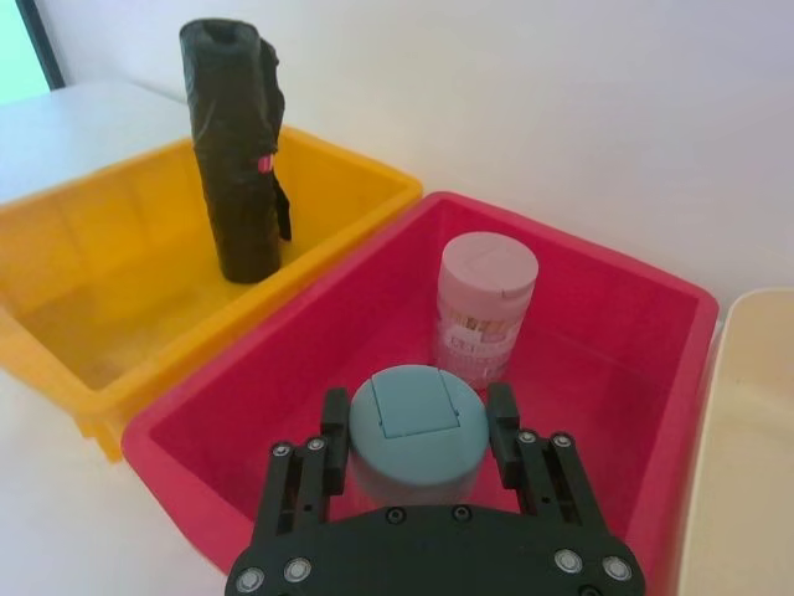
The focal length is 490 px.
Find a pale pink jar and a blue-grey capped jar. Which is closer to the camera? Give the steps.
Pale pink jar: at (485, 311), depth ≈ 24.0 cm
Blue-grey capped jar: at (417, 438), depth ≈ 15.9 cm
Comparison: 15.9 < 24.0
Answer: blue-grey capped jar
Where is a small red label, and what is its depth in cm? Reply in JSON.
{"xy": [263, 167], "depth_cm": 29.4}
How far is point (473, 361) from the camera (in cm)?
26.7
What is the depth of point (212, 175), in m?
0.292
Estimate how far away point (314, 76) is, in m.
0.455
